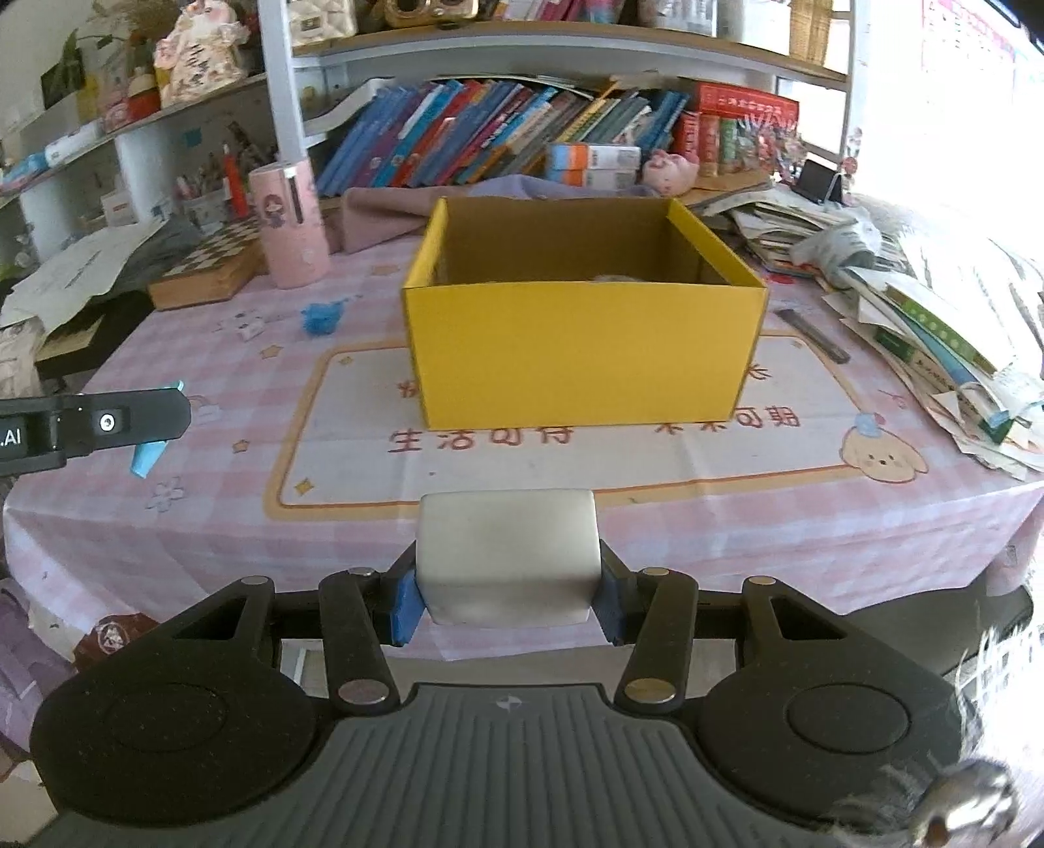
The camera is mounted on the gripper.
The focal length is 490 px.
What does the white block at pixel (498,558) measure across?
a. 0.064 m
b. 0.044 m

b

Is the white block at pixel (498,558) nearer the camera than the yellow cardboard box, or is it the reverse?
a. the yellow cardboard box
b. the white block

b

